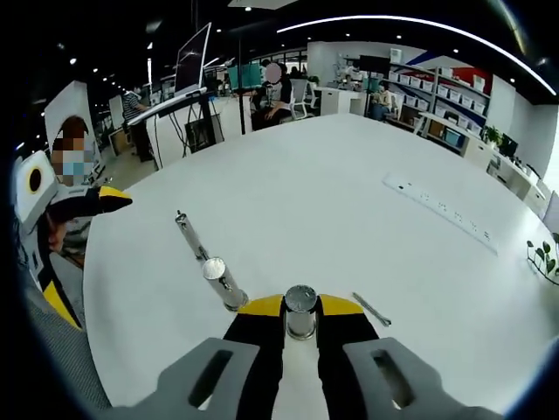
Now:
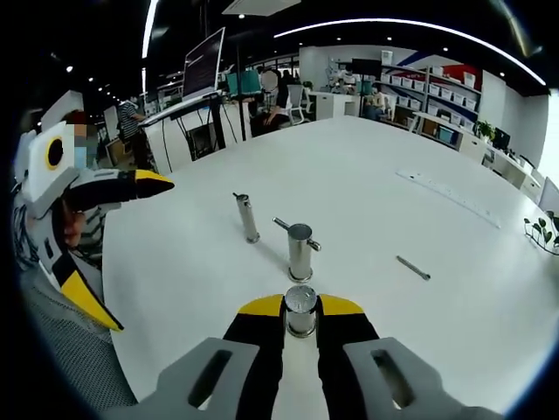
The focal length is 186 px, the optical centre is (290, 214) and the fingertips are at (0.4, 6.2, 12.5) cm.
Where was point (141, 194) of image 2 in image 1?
[106, 209]
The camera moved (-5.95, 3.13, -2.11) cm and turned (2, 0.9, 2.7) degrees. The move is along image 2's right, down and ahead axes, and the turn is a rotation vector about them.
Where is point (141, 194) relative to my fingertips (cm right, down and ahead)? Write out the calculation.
Match in image 1: (106, 209)
Lens distortion: too large to triangulate
Depth by eye ≈ 14.8 cm
Right of the camera ≈ -15.6 cm
Down from the camera ≈ -2.0 cm
From the fingertips = (right, down, depth) - fingertips = (-15.6, -2.0, 14.8) - (0.4, 6.2, 12.5) = (-16.0, -8.2, 2.3) cm
Would the fingertips close on that exact spot? no
